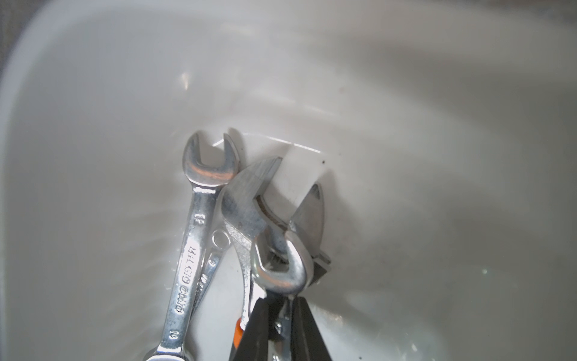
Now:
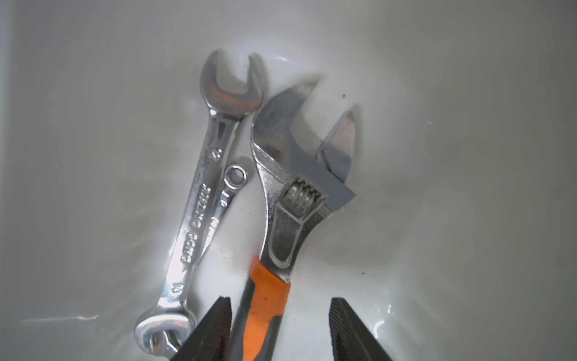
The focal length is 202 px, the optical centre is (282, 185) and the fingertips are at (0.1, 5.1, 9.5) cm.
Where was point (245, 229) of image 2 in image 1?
[235, 284]
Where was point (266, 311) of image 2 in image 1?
out of view
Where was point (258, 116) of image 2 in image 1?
[229, 188]
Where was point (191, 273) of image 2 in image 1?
[186, 322]
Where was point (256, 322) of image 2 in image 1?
out of view
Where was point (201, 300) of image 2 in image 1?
[199, 345]
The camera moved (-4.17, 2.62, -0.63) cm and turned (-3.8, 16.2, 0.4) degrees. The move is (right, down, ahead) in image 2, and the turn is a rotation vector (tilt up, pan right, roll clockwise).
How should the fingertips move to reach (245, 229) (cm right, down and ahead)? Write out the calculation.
In image 1: (235, 284)
Lens distortion: small
With the camera's turn undone = (235, 284) rotated by (3.8, -16.2, -0.4) degrees = (172, 278)
Parallax in x = 172 − 245 = -73 px
Pixels from centre = 172 − 282 = -110 px
Depth = (focal length × move right − pixels from centre × move ahead) / parallax = (202 × (-4.17) − (-110) × (-0.63)) / (-73) = (-842.34 − 69.3) / (-73) = -911.64 / (-73) = 12.5 cm
Right of the camera ≈ -2.2 cm
Down from the camera ≈ 2.5 cm
Offset = (right, down, depth) − fingertips = (-2.2, 2.5, 12.5) − (0.1, 5.1, 9.5) = (-2.3, -2.6, 3.0) cm
Is that point where the fingertips would close? no
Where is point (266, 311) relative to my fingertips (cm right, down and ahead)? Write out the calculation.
In image 1: out of view, so can't triangulate
Depth ≈ 10.9 cm
Right of the camera ≈ -0.8 cm
Down from the camera ≈ 6.3 cm
Offset = (right, down, depth) − fingertips = (-0.8, 6.3, 10.9) − (0.1, 5.1, 9.5) = (-0.9, 1.2, 1.4) cm
Is that point where the fingertips would close? maybe
